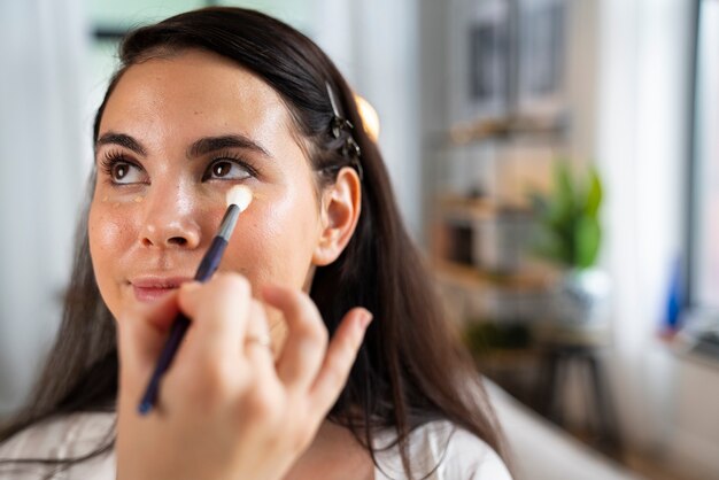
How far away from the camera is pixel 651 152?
9.93ft

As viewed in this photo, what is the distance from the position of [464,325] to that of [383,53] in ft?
5.14

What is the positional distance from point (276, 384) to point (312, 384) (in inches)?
1.6

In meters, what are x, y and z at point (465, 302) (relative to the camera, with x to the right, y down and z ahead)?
(0.56, 0.33, 4.11)

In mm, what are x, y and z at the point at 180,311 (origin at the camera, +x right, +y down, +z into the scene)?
(-112, 45, 487)

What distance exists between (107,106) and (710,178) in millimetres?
2615

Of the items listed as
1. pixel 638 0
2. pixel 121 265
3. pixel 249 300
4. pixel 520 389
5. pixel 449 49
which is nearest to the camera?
pixel 249 300

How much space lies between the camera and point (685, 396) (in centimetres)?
294

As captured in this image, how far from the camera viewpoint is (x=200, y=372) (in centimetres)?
44

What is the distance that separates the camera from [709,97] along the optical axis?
2.88m

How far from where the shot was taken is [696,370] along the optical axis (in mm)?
2861

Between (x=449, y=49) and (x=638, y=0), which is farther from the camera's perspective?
(x=449, y=49)

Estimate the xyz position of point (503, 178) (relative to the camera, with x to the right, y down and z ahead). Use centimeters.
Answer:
(76, -32, 407)

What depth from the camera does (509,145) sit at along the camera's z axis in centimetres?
397

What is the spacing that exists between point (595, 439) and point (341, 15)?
2.51 meters

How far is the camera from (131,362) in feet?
1.54

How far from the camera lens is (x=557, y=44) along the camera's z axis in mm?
3600

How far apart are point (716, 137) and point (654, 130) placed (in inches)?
9.3

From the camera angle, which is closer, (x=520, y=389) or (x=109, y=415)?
(x=109, y=415)

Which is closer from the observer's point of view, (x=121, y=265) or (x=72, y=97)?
(x=121, y=265)

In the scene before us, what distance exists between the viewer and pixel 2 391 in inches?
154

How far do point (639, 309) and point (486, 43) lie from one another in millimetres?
1812

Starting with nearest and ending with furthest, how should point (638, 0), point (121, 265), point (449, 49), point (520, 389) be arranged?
point (121, 265), point (638, 0), point (520, 389), point (449, 49)
